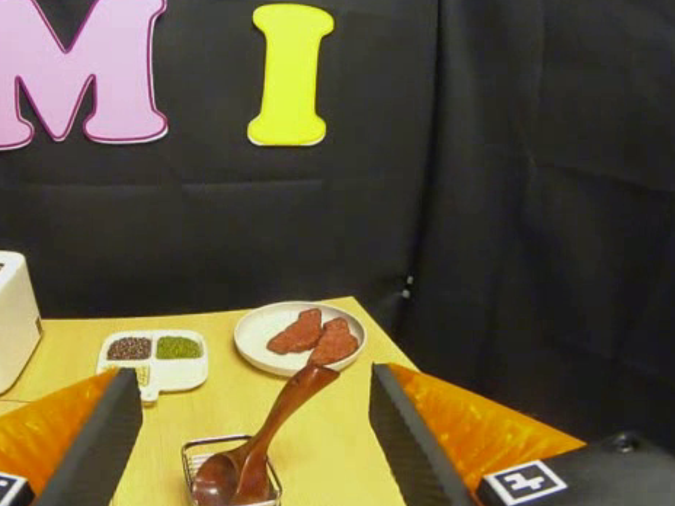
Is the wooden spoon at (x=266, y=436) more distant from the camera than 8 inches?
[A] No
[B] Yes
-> [B]
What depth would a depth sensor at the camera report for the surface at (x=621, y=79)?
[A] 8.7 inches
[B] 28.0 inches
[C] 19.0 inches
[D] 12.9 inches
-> [B]
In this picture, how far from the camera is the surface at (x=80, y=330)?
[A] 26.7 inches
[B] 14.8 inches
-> [A]
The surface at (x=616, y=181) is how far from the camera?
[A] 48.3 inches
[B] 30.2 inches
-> [B]
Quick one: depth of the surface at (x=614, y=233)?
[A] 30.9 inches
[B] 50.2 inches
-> [A]
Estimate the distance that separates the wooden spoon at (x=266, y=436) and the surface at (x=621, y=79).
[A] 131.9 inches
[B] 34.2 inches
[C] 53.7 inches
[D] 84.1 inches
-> [B]
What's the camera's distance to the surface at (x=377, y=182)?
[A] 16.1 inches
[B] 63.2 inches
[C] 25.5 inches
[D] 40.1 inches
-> [D]
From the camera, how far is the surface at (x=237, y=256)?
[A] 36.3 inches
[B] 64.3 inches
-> [A]
